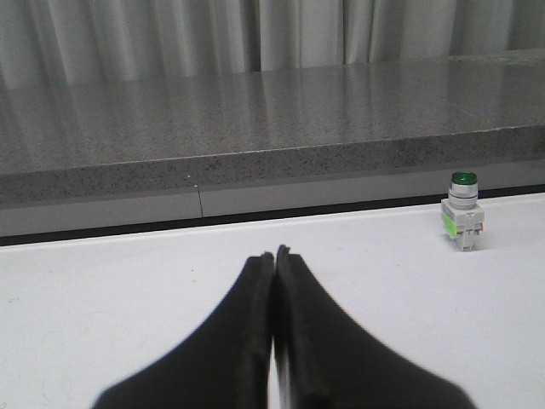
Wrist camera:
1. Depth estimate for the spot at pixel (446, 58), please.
102.3 centimeters
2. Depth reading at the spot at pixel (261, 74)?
103.6 centimeters
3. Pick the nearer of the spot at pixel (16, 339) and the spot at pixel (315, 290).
the spot at pixel (315, 290)
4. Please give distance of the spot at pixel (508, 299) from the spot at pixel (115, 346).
35.0 centimeters
